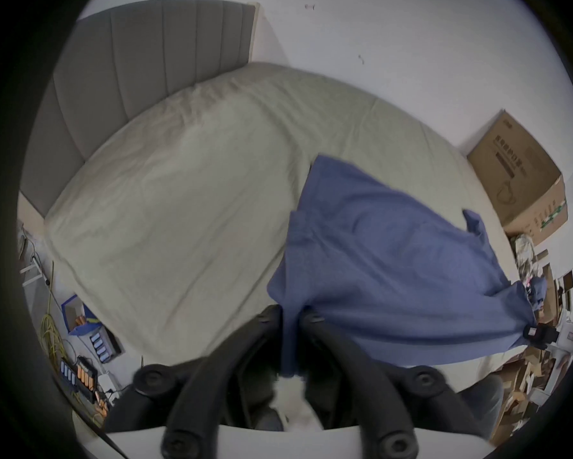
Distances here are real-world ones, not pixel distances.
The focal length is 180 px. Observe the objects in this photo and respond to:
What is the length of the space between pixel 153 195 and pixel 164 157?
8.7cm

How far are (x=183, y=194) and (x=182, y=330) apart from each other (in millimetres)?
174

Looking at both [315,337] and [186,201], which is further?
[186,201]

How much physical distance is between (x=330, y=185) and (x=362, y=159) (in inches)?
5.29

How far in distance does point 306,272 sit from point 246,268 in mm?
66

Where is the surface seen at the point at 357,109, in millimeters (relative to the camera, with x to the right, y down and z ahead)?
(245, -418, 511)

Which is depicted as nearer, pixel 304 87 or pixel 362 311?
pixel 362 311

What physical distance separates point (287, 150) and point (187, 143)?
18.5 cm

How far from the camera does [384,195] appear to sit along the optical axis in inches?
11.75

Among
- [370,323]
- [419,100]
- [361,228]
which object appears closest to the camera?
[370,323]

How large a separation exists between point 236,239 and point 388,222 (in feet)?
0.756

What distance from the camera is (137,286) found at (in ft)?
0.506

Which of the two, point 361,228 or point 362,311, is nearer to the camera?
point 362,311

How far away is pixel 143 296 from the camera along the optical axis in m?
0.150

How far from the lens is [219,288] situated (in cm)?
17.6

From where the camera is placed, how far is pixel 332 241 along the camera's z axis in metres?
0.228

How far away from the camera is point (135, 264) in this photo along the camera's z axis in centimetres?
16.5

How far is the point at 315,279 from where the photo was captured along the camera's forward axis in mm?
195

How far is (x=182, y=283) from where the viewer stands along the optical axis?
169 mm

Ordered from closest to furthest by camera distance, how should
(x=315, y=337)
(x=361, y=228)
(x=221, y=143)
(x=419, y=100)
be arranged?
(x=315, y=337) → (x=361, y=228) → (x=221, y=143) → (x=419, y=100)

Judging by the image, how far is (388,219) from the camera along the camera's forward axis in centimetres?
26.8

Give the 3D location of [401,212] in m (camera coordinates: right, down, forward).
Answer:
(0.205, -0.030, 0.282)

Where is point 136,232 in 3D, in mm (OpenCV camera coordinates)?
(-193, 5, 183)
